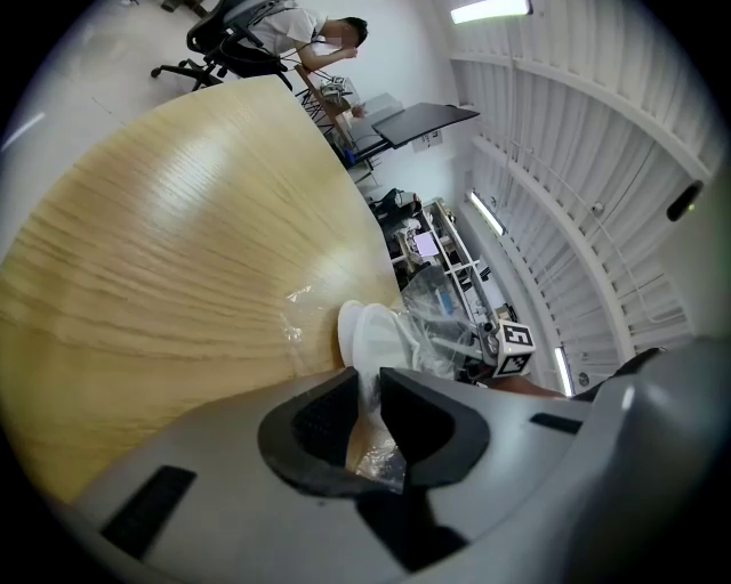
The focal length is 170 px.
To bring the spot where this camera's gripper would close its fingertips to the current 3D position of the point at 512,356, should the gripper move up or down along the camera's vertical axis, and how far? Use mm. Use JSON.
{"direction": "down", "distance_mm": 54}

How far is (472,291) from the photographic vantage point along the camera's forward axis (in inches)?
129.62

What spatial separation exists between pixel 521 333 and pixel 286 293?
0.360 meters

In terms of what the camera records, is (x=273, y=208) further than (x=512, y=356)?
No

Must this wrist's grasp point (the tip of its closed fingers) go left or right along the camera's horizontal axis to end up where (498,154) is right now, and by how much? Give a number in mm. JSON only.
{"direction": "right", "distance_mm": 2240}

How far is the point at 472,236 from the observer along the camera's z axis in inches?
152.35

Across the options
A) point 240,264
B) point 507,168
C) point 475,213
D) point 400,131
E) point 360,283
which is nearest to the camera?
point 240,264

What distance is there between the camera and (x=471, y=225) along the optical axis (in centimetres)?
370.9

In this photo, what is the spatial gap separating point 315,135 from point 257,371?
42.1cm

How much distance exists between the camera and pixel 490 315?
280.0 centimetres

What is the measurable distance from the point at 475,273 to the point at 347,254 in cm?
349.6

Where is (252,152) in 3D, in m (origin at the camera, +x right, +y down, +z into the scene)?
(-0.093, -0.112, 0.103)

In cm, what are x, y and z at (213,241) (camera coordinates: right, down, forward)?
(-7.7, -2.4, 6.8)

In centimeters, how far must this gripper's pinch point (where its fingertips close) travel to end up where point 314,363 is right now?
4.5

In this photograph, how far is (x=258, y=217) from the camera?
101 mm

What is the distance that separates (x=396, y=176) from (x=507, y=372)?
145.70 inches

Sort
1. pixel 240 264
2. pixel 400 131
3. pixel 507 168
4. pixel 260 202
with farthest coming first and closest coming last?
pixel 507 168, pixel 400 131, pixel 260 202, pixel 240 264

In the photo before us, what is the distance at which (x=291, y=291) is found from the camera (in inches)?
4.56

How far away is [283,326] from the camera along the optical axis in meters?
0.100

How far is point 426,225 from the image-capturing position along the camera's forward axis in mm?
3680

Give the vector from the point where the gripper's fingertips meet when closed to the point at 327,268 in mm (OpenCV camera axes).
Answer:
(-48, -74, 62)

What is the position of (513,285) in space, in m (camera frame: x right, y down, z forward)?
(2.996, -0.068, 2.892)

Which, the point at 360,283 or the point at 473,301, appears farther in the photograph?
the point at 473,301

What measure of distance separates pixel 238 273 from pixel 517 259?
4.154 meters

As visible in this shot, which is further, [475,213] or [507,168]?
[475,213]

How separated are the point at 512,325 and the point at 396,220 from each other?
2.440 meters

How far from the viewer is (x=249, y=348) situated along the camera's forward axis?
7.4 cm
